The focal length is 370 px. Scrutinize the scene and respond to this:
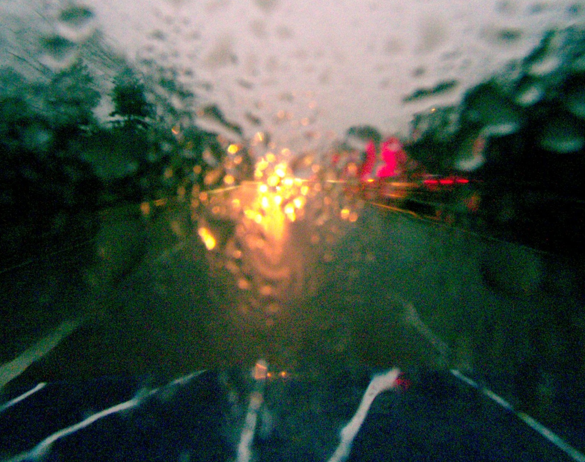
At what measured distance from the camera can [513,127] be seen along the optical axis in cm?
3754

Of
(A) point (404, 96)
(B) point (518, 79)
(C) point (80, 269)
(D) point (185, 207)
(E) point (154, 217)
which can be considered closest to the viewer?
(C) point (80, 269)

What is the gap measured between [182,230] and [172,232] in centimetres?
35

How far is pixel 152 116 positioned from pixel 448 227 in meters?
46.2

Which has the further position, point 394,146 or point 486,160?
point 486,160

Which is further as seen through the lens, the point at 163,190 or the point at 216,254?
the point at 163,190

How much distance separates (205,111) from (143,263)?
146 feet

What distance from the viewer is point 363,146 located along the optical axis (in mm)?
21653

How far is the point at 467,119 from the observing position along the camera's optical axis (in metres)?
49.3

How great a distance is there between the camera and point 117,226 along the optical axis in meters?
14.5

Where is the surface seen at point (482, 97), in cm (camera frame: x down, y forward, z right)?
(-1748, 4837, 2436)

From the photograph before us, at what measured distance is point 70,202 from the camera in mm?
26013

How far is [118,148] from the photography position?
3445 cm

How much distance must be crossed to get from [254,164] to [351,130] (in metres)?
19.3

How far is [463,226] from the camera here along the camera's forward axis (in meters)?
11.7

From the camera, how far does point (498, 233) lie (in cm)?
999

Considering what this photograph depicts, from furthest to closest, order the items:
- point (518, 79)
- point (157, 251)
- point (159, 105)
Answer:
point (159, 105) > point (518, 79) > point (157, 251)

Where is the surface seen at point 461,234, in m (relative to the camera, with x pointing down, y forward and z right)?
(0.03, 10.52, 4.49)

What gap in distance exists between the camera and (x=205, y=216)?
17213 millimetres

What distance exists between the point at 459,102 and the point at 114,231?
50686mm

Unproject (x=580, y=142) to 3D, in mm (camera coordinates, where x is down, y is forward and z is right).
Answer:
(-8197, 34991, 25827)

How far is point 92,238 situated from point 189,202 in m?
16.4

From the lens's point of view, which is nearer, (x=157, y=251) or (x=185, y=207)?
(x=157, y=251)
